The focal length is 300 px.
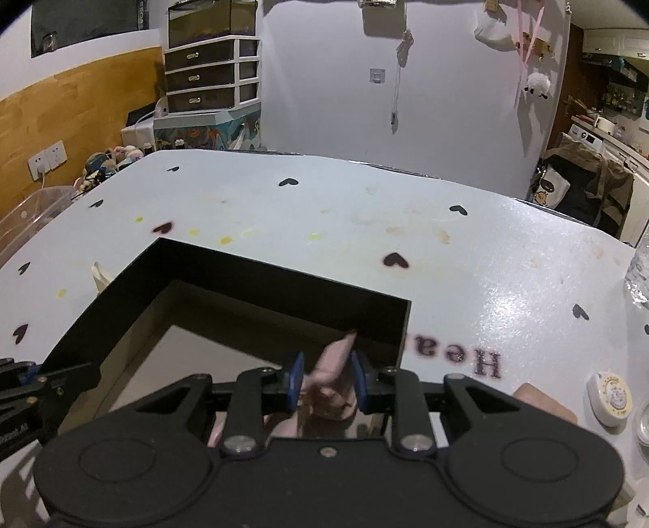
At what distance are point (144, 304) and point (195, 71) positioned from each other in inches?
41.05

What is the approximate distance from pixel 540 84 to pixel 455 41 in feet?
1.067

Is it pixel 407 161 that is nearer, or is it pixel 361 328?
pixel 361 328

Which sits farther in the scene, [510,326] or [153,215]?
[153,215]

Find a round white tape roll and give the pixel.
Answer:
(611, 398)

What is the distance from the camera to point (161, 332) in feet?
0.743

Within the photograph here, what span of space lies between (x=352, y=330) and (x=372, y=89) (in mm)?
1053

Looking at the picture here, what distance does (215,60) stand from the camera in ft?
2.579

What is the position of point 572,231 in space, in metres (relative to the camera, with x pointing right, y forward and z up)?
(0.418, 0.394, 0.087)

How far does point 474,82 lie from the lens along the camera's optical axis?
797 millimetres

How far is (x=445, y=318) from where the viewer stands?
256mm

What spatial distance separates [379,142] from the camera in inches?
41.83

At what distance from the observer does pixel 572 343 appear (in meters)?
0.231

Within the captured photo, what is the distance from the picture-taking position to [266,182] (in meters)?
0.443

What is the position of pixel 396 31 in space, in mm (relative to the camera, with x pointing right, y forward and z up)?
(228, 761, 864)

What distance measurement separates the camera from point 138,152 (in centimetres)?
89.7

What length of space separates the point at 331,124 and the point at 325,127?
27mm

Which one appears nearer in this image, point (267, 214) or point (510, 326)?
point (510, 326)
